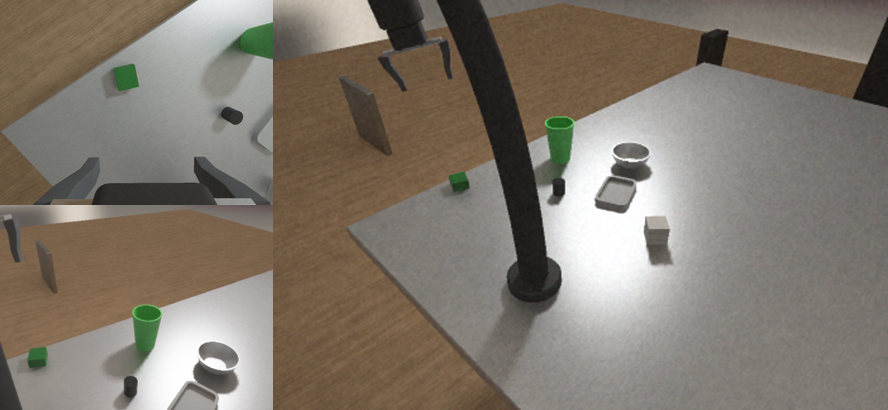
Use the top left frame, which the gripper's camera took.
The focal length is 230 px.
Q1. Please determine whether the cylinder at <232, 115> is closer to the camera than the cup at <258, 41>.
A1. nope

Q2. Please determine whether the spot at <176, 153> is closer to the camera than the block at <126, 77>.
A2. nope

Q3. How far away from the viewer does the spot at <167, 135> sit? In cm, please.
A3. 44.9

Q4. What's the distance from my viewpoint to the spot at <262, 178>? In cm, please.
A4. 51.9

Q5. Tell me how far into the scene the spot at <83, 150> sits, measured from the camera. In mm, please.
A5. 426

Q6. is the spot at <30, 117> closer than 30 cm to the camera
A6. nope

